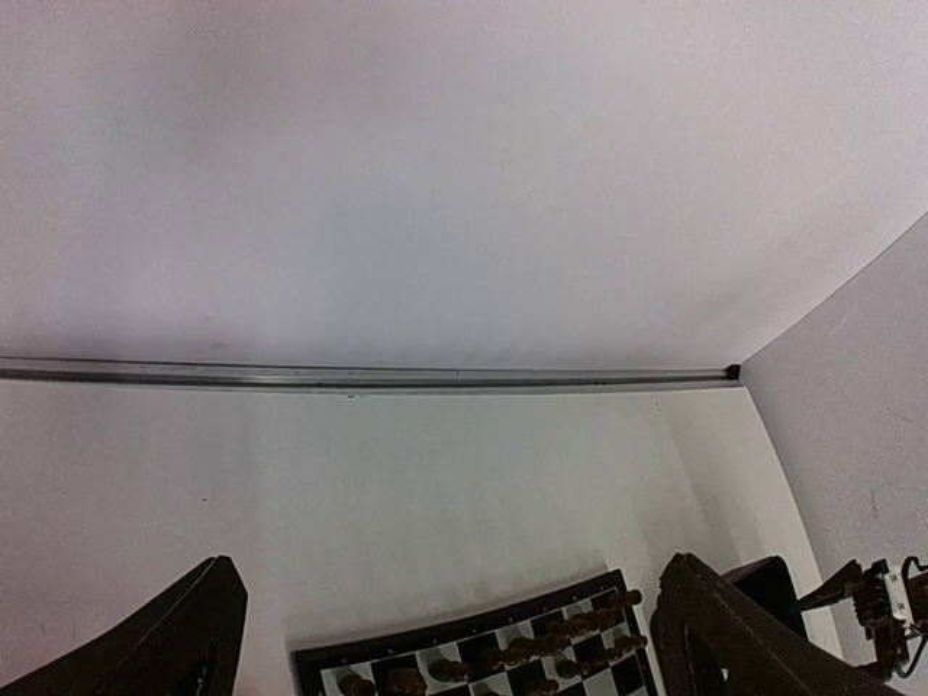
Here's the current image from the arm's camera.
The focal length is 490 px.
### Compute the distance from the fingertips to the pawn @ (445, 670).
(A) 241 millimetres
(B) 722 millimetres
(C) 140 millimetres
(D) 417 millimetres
(A) 241 millimetres

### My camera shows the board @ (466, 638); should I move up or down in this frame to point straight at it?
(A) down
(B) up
(A) down

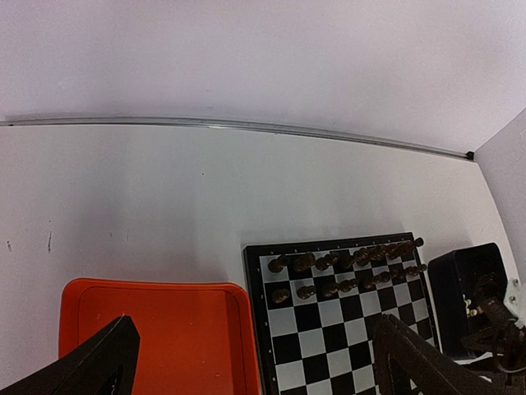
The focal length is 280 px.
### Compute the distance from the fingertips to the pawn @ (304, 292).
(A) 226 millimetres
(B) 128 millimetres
(A) 226 millimetres

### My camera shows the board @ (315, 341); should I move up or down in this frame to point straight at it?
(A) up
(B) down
(B) down

